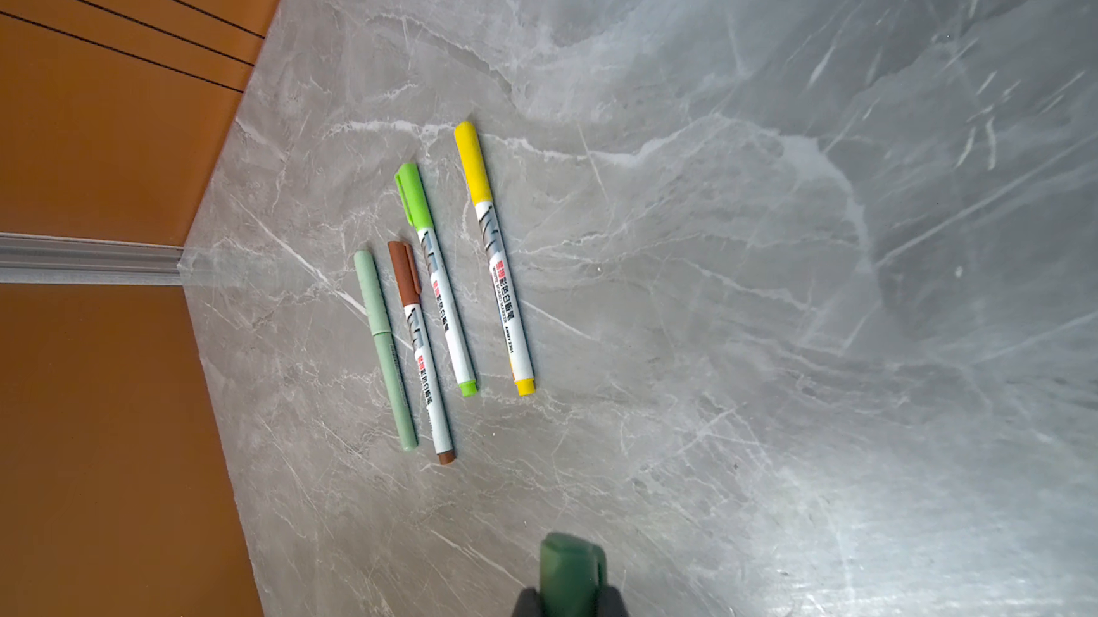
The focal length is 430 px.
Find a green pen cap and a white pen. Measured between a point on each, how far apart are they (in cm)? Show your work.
Green pen cap: pixel (410, 183), depth: about 26.7 cm
White pen: pixel (401, 252), depth: about 28.3 cm
Gap in the image plane: about 3.8 cm
Depth gap = 28.3 - 26.7 = 1.6 cm
Straight-line distance = sqrt(gap in the image plane^2 + depth gap^2) = sqrt(3.8^2 + 1.6^2) = 4.1 cm
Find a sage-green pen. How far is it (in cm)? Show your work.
Position in the image: (363, 260)
Edge pixels: (361, 249), (411, 449)
Size in pixels = sqrt((411 - 361)^2 + (449 - 249)^2) = 206 px
True size: about 13.9 cm
Depth = focal length * true size / size in pixels = 430 * 13.9 / 206 = 29.0 cm
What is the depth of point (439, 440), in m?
0.278
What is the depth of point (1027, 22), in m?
0.115
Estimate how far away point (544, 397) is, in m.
0.233
